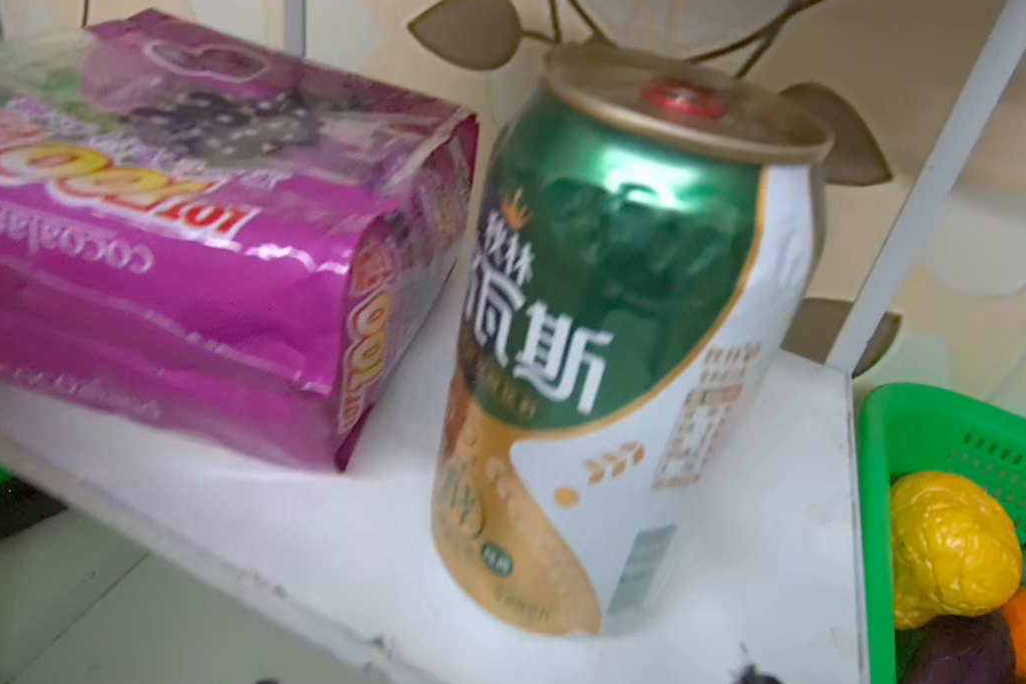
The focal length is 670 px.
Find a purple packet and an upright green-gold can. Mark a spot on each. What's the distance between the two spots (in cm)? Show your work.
Purple packet: pixel (113, 220), depth ≈ 14.5 cm
Upright green-gold can: pixel (621, 333), depth ≈ 11.1 cm
Offset across the image ≈ 10.8 cm
Depth offset = 14.5 - 11.1 = 3.4 cm
Straight-line distance = √(offset across the image² + depth offset²) = √(10.8² + 3.4²) = 11.3 cm
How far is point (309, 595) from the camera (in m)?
0.158
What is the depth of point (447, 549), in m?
0.160
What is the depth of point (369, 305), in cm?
16.7
